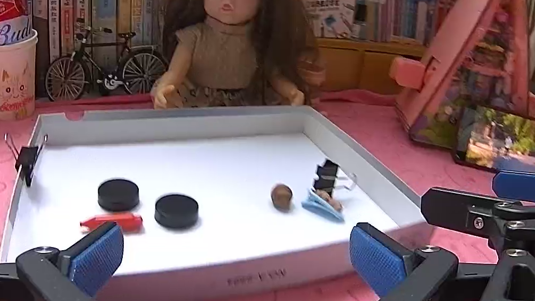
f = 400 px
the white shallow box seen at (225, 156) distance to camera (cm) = 40
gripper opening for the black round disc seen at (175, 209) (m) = 0.03
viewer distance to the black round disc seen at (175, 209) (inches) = 11
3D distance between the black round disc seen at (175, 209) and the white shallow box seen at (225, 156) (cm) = 12
